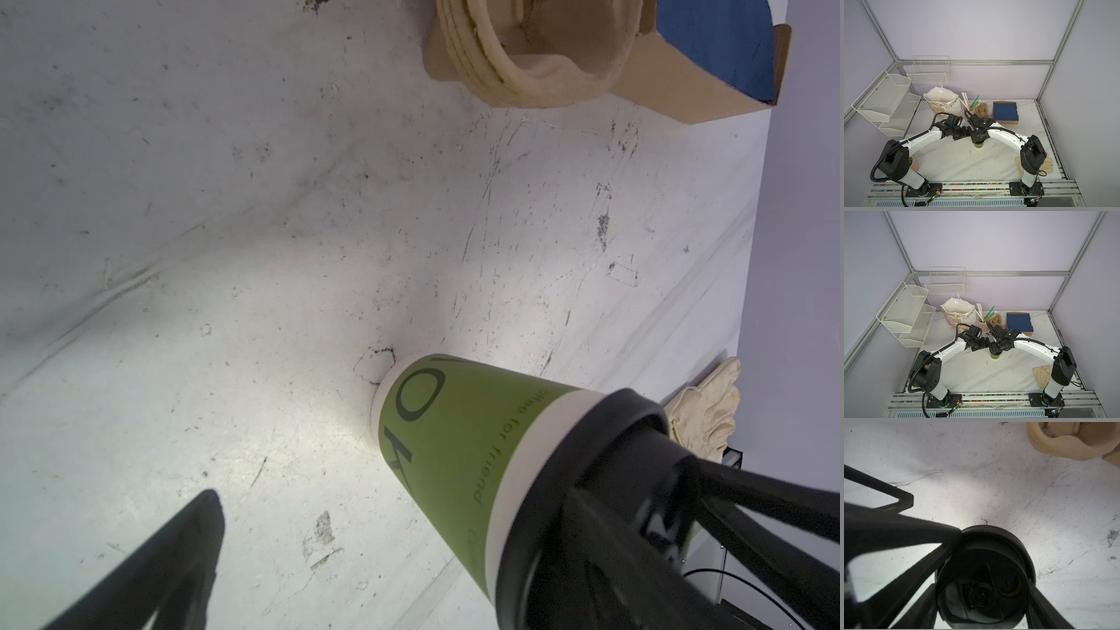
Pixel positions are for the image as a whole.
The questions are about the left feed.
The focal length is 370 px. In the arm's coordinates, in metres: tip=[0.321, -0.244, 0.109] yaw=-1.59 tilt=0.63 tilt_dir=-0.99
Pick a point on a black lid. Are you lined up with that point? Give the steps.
Black lid: pixel (618, 418)
Where the gripper would land, going straight down: (290, 398)
Gap right in the picture: about 0.069 m
Gap up in the picture: about 0.016 m, ignoring height (the point only appears below the landing spot because of the viewpoint)
Picture right, in the arm's axes = (cos(yaw), sin(yaw)) = (cos(-1.59), sin(-1.59)) = (-0.019, -1.000)
Picture up, in the arm's axes = (-sin(yaw), cos(yaw)) = (1.000, -0.019)
Move = gap right * picture right + gap up * picture up = 0.069 * (-0.019, -1.000) + 0.016 * (1.000, -0.019) = (0.015, -0.069) m
Target = tip + move = (0.321, -0.244) + (0.015, -0.069) = (0.336, -0.313) m
Distance to move = sqrt(0.015^2 + (-0.069)^2) = 0.071 m
Lined up (within 0.02 m)? 0.071 >= 0.02, so no
